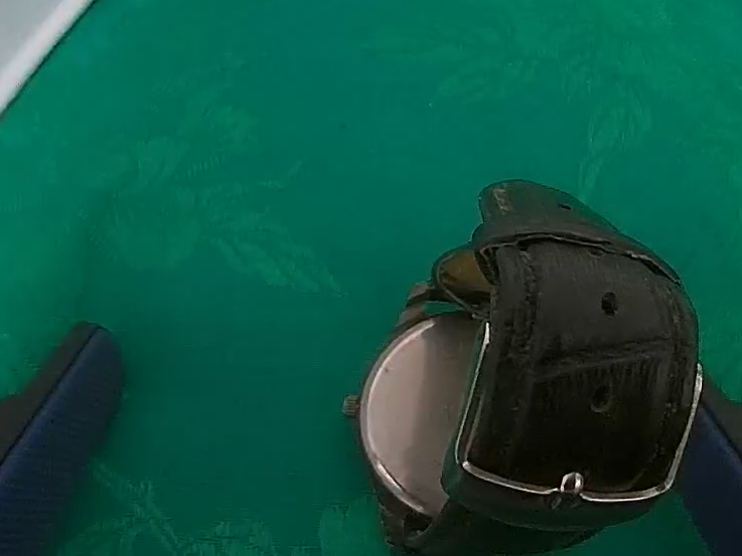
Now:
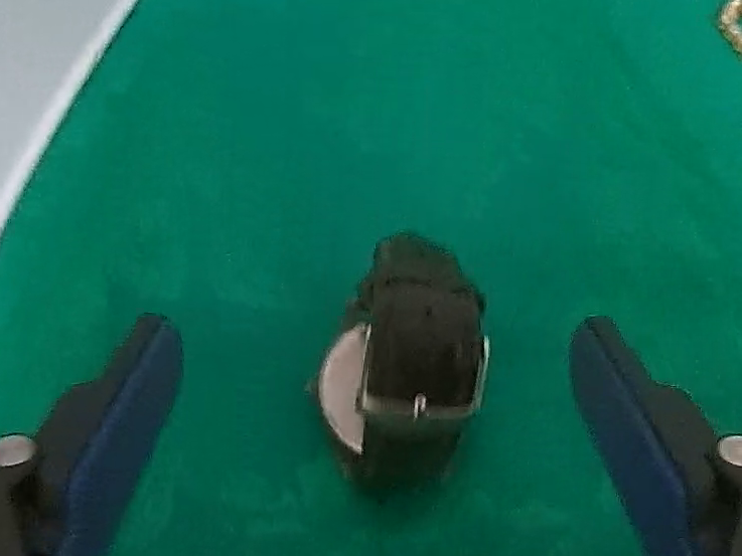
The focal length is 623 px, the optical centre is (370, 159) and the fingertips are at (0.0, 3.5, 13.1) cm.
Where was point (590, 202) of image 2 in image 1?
[721, 191]
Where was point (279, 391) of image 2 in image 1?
[302, 409]
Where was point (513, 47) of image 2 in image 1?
out of view
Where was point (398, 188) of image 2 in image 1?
[488, 147]
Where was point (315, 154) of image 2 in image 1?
[375, 99]
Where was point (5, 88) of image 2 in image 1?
out of view
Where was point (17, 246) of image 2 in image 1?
out of view
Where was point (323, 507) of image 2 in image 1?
out of view
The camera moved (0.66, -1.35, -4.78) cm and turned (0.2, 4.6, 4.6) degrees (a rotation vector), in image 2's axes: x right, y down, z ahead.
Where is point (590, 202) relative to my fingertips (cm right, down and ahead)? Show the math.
Match in image 1: (721, 191)
Lens distortion: too large to triangulate
Depth by eye ≈ 18.6 cm
Right of the camera ≈ 6.9 cm
Down from the camera ≈ 1.4 cm
From the fingertips = (right, down, depth) - fingertips = (6.9, 1.4, 18.6) - (0.0, 3.5, 13.1) = (6.9, -2.1, 5.5) cm
Is that point where the fingertips would close? no
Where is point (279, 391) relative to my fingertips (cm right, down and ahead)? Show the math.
Match in image 1: (302, 409)
Lens distortion: too large to triangulate
Depth by eye ≈ 14.9 cm
Right of the camera ≈ -2.3 cm
Down from the camera ≈ 5.9 cm
From the fingertips = (right, down, depth) - fingertips = (-2.3, 5.9, 14.9) - (0.0, 3.5, 13.1) = (-2.3, 2.4, 1.8) cm
Is that point where the fingertips would close? no
